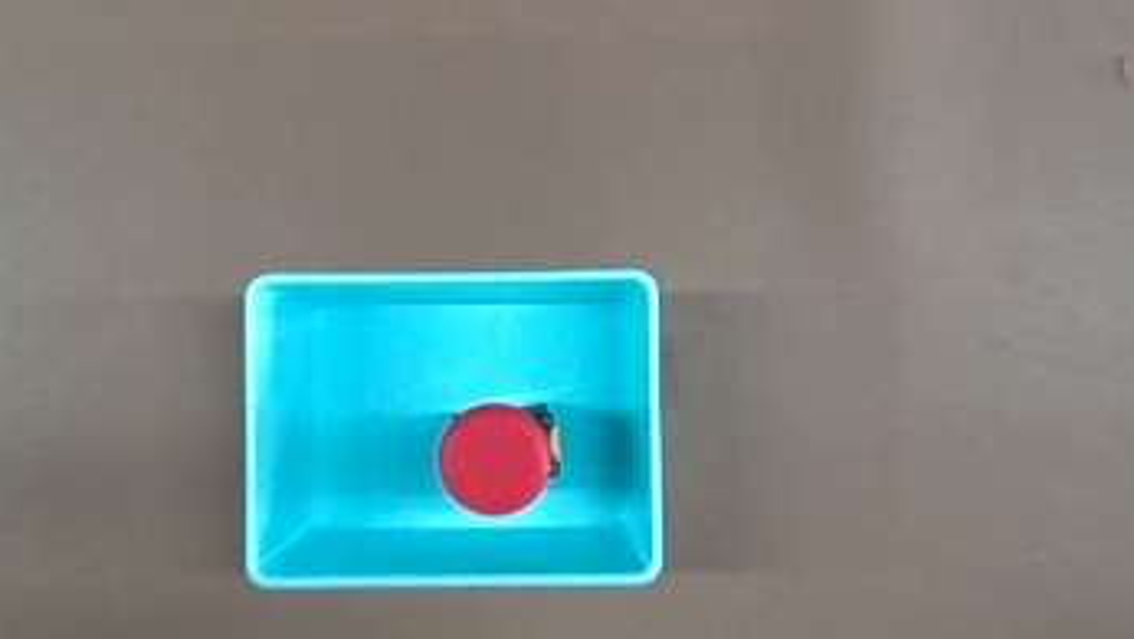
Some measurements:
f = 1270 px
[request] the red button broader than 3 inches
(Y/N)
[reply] N.
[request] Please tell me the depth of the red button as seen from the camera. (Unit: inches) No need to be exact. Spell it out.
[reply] Seventeen inches.
